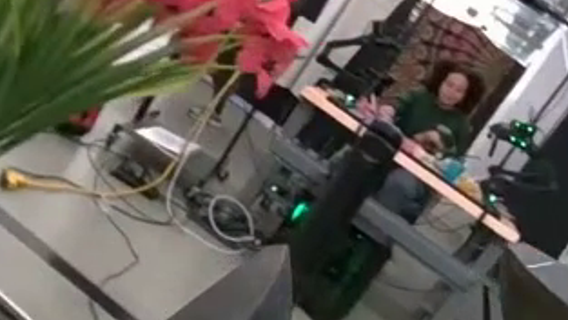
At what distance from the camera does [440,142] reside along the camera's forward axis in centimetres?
284.8

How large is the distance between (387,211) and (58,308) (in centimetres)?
142.0

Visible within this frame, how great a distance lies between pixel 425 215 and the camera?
9.030 ft

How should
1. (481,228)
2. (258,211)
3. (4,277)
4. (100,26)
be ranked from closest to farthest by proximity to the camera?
1. (100,26)
2. (4,277)
3. (481,228)
4. (258,211)

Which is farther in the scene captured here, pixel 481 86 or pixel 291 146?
pixel 481 86

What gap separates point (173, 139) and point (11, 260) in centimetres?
139.5

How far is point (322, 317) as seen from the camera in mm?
2721

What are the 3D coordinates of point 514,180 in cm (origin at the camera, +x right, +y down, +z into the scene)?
(131.1, 11.9, 320.9)

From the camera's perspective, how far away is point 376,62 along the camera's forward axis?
3131mm

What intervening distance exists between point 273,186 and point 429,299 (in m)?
1.05

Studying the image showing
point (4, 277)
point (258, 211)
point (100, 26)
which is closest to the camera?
point (100, 26)

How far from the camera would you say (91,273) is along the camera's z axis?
214.3 cm

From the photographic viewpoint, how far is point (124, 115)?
3.38 m

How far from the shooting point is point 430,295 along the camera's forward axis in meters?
3.12

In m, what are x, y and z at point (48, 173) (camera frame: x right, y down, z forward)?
(-0.998, 0.060, 2.608)

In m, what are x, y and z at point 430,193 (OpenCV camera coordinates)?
(0.699, 0.159, 2.712)

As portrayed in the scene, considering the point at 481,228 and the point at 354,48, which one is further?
the point at 354,48

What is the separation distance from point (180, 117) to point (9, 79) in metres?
3.46

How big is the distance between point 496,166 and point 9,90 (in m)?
3.25

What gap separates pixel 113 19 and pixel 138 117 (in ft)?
10.50

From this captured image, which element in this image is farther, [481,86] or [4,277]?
[481,86]

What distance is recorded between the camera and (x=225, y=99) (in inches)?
134.34

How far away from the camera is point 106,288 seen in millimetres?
2111
